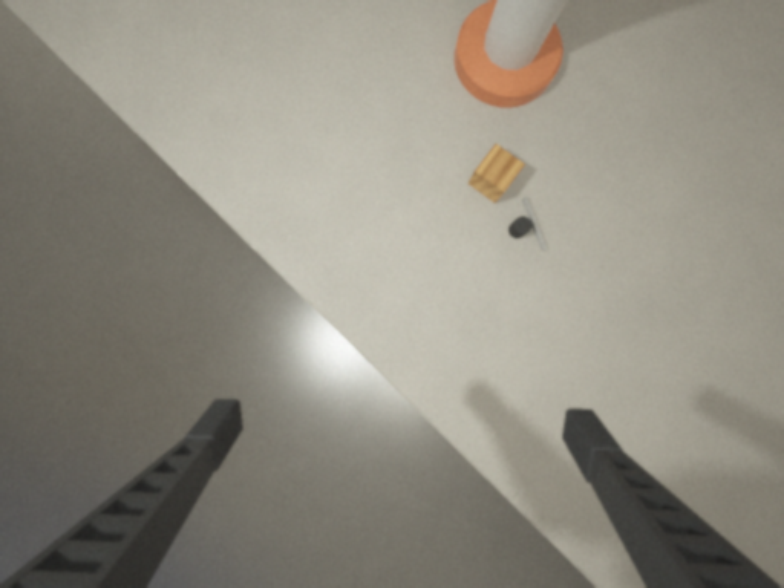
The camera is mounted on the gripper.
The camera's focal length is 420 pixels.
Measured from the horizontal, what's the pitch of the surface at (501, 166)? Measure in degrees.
0
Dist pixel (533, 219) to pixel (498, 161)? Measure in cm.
6
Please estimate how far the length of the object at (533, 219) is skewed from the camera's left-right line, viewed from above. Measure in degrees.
71
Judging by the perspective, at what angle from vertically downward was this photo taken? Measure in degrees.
7
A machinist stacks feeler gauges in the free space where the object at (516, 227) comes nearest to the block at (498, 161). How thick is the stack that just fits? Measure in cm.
2
